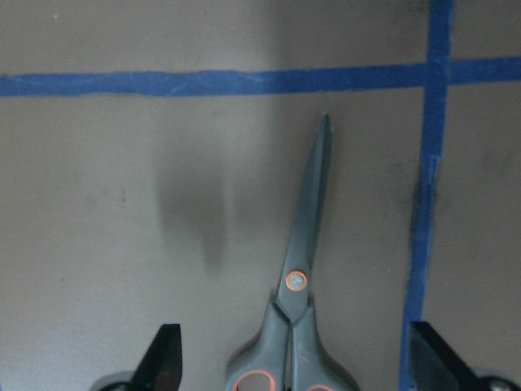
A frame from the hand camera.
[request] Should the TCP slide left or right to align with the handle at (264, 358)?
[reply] Hmm, left.
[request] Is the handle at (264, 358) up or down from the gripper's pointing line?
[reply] It's down in the gripper's frame.
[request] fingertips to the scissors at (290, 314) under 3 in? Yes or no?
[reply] yes
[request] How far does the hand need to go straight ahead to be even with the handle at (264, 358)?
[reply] 1.6 in more.
